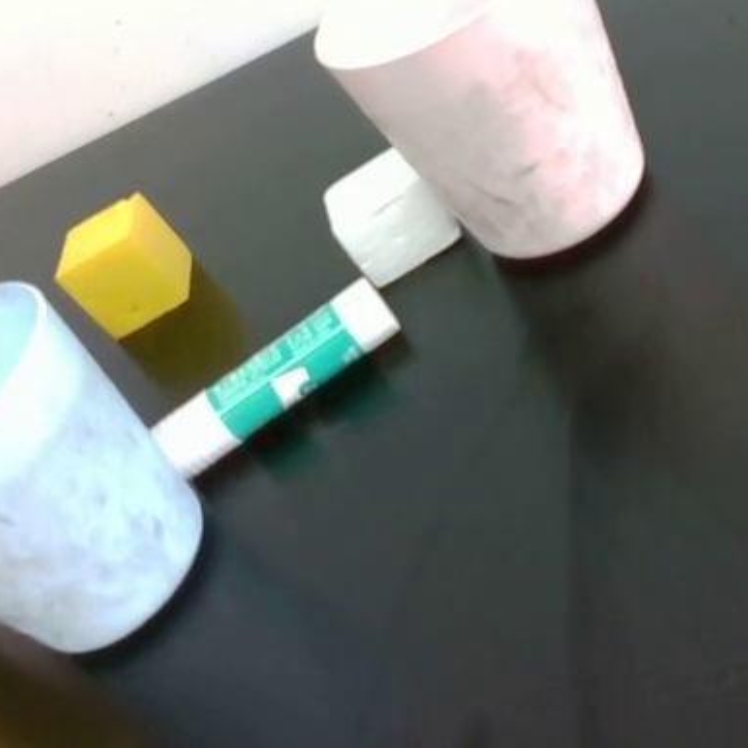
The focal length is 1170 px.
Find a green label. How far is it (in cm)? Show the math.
Pixel: (312, 351)
Edge pixels: (222, 416), (345, 329)
Size in the image = sqrt((345 - 222)^2 + (416 - 329)^2) = 151 px
True size ≈ 4.4 cm
Depth = focal length * true size / size in the image = 1170 * 4.4 / 151 = 34.1 cm
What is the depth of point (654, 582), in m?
0.241
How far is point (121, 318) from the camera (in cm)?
45.1
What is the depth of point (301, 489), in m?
0.317
